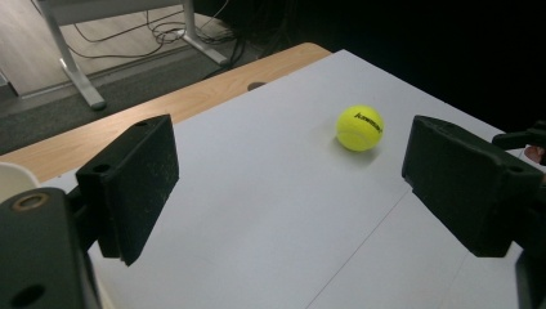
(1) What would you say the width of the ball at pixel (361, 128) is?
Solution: Around 6.3 centimetres across.
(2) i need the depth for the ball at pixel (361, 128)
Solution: Estimated at 37.9 centimetres.
